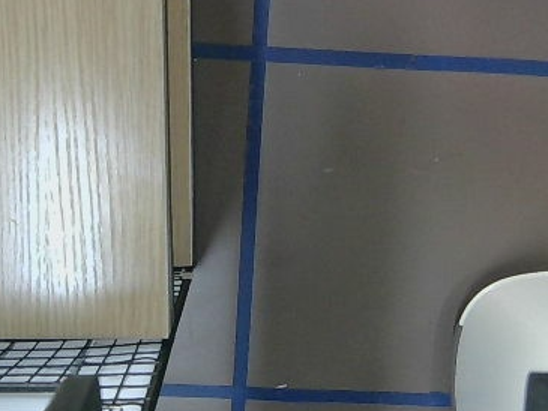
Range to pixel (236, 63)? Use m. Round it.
0.46 meters.
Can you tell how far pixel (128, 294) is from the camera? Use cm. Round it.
39 centimeters.
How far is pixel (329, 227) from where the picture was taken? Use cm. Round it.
48 centimeters.
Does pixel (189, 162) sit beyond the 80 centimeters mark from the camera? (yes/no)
No.
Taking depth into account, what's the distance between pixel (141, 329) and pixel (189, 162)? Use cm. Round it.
10 centimeters.
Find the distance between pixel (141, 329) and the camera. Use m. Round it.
0.39 meters.
